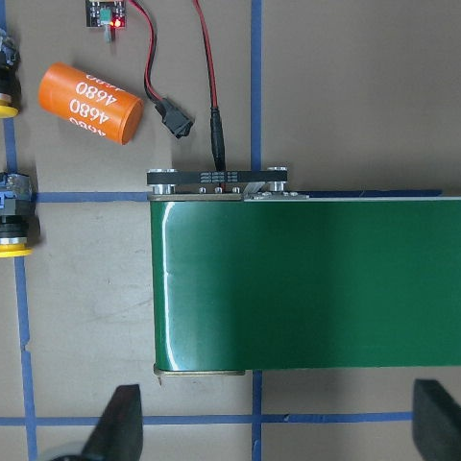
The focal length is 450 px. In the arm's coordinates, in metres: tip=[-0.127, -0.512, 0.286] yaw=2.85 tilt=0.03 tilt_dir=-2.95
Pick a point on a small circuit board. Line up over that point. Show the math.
Small circuit board: at (105, 16)
Spot straight below the gripper: (248, 274)
Error right in the picture ~ -0.124 m
Error up in the picture ~ 0.232 m
Picture right, in the arm's axes = (cos(yaw), sin(yaw)) = (cos(2.85), sin(2.85)) = (-0.958, 0.287)
Picture up, in the arm's axes = (-sin(yaw), cos(yaw)) = (-0.287, -0.958)
Move = error right * picture right + error up * picture up = -0.124 * (-0.958, 0.287) + 0.232 * (-0.287, -0.958) = (0.052, -0.258) m
Goal = tip + move = (-0.127, -0.512) + (0.052, -0.258) = (-0.075, -0.770) m
Length of the move = sqrt(0.052**2 + (-0.258)**2) = 0.263 m
Lined up before moving (within 0.02 m)? 0.263 >= 0.02, so no
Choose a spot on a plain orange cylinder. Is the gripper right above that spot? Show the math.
Plain orange cylinder: at (70, 93)
Spot straight below the gripper: (248, 274)
Error right in the picture ~ -0.150 m
Error up in the picture ~ 0.158 m
Picture right, in the arm's axes = (cos(yaw), sin(yaw)) = (cos(2.85), sin(2.85)) = (-0.958, 0.287)
Picture up, in the arm's axes = (-sin(yaw), cos(yaw)) = (-0.287, -0.958)
Move = error right * picture right + error up * picture up = -0.150 * (-0.958, 0.287) + 0.158 * (-0.287, -0.958) = (0.098, -0.194) m
Goal = tip + move = (-0.127, -0.512) + (0.098, -0.194) = (-0.029, -0.706) m
Length of the move = sqrt(0.098**2 + (-0.194)**2) = 0.217 m
Lined up (within 0.02 m)? 0.217 >= 0.02, so no
